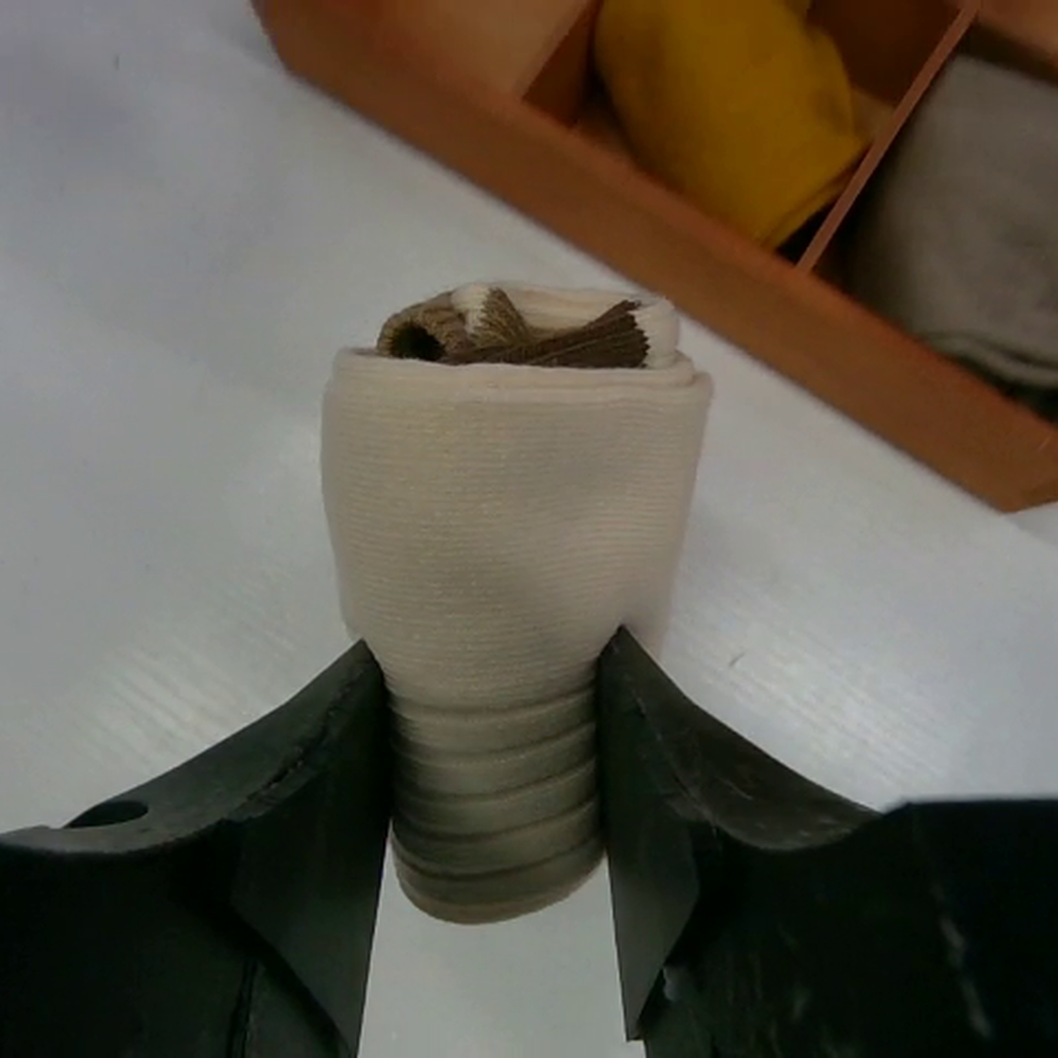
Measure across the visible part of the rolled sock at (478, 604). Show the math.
Real span ≈ 9.2 cm
Edge pixels: (421, 907), (538, 289)
Span in the image = √((538 - 421)² + (907 - 289)²) = 629 px
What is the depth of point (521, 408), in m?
0.11
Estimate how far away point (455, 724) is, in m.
0.12
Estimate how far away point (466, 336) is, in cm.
11.9
